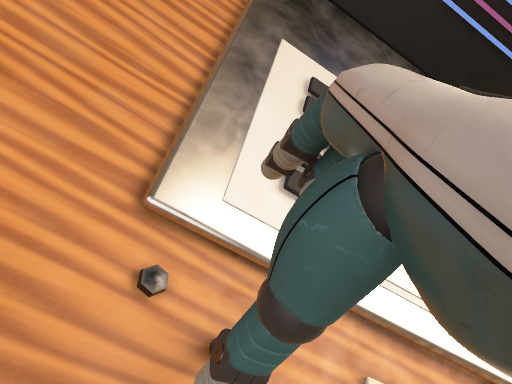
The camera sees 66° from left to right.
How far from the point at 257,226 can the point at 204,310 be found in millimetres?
101

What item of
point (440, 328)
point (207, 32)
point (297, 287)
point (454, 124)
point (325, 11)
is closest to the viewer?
point (454, 124)

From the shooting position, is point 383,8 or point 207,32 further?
point 383,8

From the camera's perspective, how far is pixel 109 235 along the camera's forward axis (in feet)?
1.131

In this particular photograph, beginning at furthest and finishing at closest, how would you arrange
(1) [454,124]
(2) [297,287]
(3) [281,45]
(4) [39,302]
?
(3) [281,45] → (4) [39,302] → (2) [297,287] → (1) [454,124]

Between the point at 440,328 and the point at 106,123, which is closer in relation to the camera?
the point at 106,123

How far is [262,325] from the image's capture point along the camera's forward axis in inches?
4.52

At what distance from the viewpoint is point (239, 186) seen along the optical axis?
41.7cm

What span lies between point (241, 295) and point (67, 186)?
7.46 inches

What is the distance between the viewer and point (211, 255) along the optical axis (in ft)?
1.267

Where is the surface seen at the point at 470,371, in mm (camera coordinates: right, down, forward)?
(267, 223, 486)

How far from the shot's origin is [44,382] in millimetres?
274

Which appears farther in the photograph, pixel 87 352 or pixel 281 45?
pixel 281 45

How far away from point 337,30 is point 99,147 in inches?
19.89

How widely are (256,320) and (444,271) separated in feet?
0.217

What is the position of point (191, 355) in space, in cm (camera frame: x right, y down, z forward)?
(-5.5, 13.9, 33.3)

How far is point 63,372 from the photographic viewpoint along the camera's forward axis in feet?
0.926

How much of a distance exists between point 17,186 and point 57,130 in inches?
2.68

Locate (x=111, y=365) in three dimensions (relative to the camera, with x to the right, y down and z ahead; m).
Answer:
(-0.111, 0.133, 0.299)

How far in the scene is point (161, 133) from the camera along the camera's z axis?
425 mm

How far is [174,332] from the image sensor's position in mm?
334

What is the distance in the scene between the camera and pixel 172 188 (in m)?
0.378

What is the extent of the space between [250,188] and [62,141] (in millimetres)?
189
